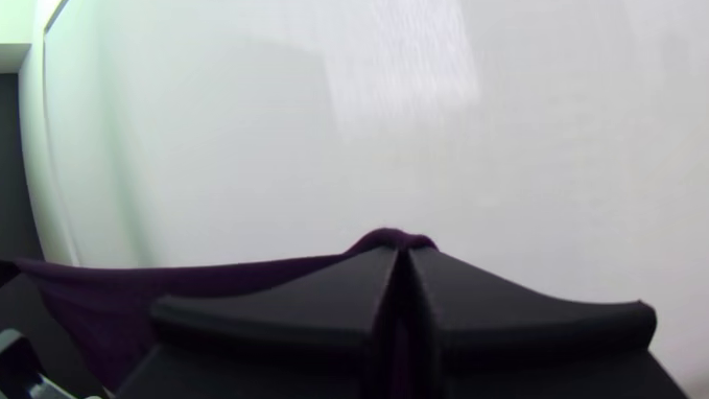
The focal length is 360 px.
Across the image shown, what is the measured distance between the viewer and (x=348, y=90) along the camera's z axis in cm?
41.4

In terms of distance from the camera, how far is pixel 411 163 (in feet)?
1.330

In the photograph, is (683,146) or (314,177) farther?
(314,177)

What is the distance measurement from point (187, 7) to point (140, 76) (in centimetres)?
17.6

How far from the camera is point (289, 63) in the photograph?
17.20 inches

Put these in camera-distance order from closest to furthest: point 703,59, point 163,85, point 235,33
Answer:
1. point 703,59
2. point 235,33
3. point 163,85

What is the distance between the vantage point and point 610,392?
3.1 cm

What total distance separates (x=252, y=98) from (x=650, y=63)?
0.504 metres

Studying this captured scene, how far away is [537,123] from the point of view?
1.107 ft

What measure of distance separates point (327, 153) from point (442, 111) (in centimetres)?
15.2

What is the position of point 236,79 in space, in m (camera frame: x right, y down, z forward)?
(-0.174, -0.166, 0.478)

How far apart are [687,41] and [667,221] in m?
0.214

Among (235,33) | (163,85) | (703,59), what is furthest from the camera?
(163,85)

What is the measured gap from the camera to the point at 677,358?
0.318 meters

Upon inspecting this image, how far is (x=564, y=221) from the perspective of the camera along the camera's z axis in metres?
0.351

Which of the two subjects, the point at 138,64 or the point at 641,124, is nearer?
the point at 641,124

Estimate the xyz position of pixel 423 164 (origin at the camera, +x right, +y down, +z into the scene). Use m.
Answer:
(0.078, -0.039, 0.400)

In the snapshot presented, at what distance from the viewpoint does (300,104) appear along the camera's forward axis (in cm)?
44.5

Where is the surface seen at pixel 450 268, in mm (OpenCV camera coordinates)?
(20, 15, 72)

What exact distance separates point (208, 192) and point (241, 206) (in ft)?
0.245

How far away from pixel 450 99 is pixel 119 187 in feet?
2.334

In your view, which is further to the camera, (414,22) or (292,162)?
(292,162)

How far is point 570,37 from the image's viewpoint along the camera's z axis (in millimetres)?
297
